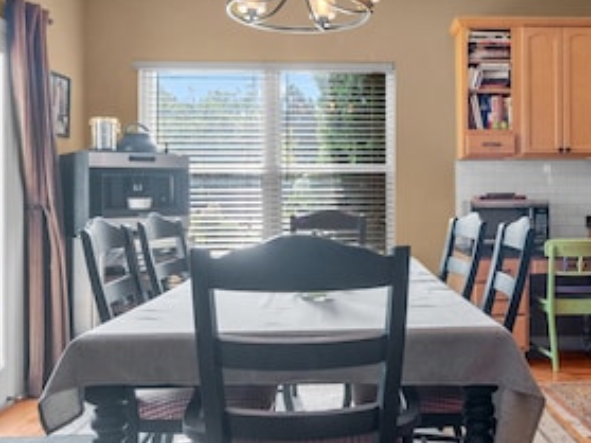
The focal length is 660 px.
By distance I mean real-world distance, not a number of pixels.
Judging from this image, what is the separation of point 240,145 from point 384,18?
143 centimetres

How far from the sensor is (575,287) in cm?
419

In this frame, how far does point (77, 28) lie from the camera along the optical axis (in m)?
4.85

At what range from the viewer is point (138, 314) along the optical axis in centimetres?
192

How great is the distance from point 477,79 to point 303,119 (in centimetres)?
132

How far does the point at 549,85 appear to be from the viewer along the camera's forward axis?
4.42m

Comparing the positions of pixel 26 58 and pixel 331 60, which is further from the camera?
pixel 331 60

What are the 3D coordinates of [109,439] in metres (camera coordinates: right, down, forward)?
(-0.44, 0.53, 1.69)

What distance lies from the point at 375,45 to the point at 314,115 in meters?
0.69

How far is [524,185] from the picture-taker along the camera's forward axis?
4.80 metres

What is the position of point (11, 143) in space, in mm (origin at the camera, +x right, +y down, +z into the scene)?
(-1545, -442, 3870)

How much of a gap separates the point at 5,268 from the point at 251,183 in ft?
5.89

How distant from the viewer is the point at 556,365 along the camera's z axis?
13.6 ft

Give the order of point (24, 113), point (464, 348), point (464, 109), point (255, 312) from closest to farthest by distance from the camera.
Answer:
1. point (464, 348)
2. point (255, 312)
3. point (24, 113)
4. point (464, 109)

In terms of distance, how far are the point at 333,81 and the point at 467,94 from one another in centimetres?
101

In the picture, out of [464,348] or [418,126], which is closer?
[464,348]

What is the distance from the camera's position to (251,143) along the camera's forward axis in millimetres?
5004

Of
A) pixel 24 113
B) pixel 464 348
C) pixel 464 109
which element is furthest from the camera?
pixel 464 109

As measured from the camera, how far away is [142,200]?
434 centimetres

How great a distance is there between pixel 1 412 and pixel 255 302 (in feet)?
7.80

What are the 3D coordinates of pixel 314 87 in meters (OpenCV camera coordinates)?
(0.16, -1.01, 4.95)

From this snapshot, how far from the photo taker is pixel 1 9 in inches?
150

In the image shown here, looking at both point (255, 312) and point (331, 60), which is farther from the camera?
point (331, 60)
